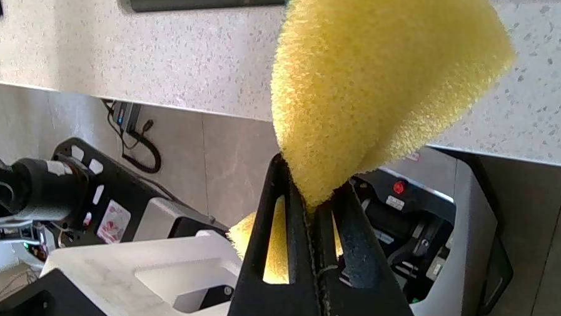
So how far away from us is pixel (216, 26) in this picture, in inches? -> 15.5 inches from the camera.
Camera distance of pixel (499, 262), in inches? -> That's 37.0 inches.
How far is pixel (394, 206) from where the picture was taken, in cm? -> That's 104.8 centimetres.
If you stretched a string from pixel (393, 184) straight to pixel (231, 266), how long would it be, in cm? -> Somewhere around 69.2 centimetres.
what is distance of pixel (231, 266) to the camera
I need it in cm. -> That's 43.8 centimetres.
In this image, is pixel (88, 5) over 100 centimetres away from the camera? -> No
